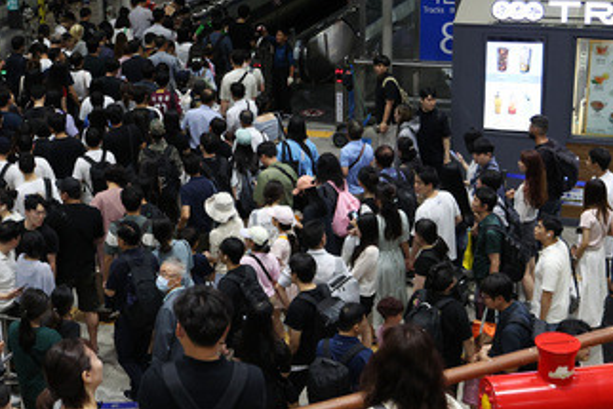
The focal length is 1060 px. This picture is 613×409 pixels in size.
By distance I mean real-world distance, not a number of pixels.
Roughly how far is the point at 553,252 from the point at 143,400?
11.9 ft

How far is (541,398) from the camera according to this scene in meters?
3.97

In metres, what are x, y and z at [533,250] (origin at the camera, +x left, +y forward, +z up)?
(-1.67, 7.94, -0.33)

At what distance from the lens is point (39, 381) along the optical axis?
20.1 feet

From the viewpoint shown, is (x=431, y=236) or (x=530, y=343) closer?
(x=530, y=343)

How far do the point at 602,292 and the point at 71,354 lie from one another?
4519mm

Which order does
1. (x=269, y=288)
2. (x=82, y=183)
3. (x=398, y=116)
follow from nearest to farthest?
(x=269, y=288)
(x=82, y=183)
(x=398, y=116)

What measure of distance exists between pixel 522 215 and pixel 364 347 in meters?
3.17

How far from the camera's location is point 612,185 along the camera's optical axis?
28.4 feet

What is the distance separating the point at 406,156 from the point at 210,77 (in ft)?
14.2

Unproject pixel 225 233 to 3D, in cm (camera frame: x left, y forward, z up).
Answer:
(57, 741, -20)

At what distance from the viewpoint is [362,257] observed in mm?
7276

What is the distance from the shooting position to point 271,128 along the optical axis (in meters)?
9.81

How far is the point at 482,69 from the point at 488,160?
3512 mm

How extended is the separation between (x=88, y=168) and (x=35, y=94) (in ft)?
6.92

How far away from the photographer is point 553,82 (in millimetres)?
11767

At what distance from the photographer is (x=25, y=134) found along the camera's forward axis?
29.4ft

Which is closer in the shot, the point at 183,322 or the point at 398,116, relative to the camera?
the point at 183,322

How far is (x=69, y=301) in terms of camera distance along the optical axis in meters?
6.03

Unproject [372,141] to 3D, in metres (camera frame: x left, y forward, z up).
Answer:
(-0.63, 10.23, 0.61)

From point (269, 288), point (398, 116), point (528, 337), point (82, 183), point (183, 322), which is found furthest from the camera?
point (398, 116)

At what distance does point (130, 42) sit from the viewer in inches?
507

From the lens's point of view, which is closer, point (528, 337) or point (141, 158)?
point (528, 337)
